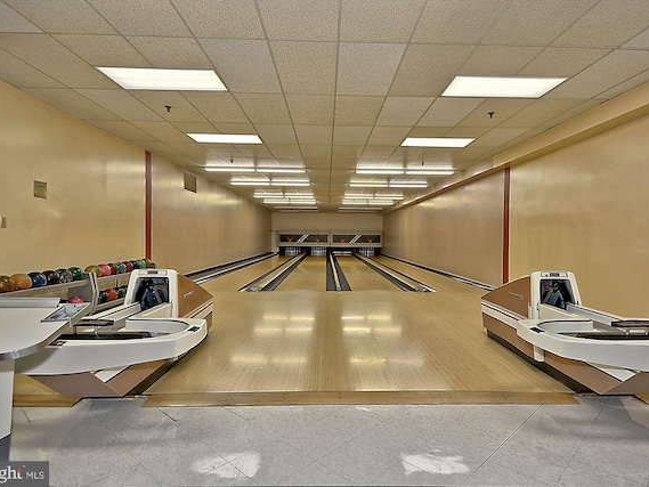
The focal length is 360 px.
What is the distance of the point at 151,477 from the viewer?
5.12 feet

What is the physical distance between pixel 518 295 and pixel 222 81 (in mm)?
3388

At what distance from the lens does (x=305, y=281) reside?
8.23 meters

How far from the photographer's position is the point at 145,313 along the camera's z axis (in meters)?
2.76

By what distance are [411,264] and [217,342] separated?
10231 millimetres

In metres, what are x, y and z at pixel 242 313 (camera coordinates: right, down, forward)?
(-1.09, 0.93, 4.78)

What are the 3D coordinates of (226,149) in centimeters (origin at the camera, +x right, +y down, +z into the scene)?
(-164, -158, 604)

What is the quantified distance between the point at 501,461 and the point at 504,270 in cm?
545

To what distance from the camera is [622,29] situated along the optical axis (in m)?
2.46

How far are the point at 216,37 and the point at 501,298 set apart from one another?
11.1ft

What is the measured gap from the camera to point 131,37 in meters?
2.70

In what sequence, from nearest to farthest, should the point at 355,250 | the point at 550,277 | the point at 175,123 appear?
the point at 550,277 → the point at 175,123 → the point at 355,250

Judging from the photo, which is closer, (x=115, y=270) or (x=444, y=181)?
(x=115, y=270)

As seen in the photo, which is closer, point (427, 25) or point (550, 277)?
point (427, 25)

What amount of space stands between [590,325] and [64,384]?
3372 millimetres

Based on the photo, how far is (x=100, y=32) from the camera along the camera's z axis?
266 cm

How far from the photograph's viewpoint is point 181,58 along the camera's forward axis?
301 centimetres

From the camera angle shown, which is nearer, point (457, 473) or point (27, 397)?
point (457, 473)

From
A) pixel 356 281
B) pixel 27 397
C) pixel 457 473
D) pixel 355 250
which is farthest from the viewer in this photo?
pixel 355 250

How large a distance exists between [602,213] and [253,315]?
14.4 feet

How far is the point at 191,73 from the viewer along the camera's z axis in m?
3.29

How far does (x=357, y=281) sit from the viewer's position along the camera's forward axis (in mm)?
8222

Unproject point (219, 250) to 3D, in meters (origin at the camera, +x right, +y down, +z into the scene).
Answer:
(-3.10, 0.20, 10.64)
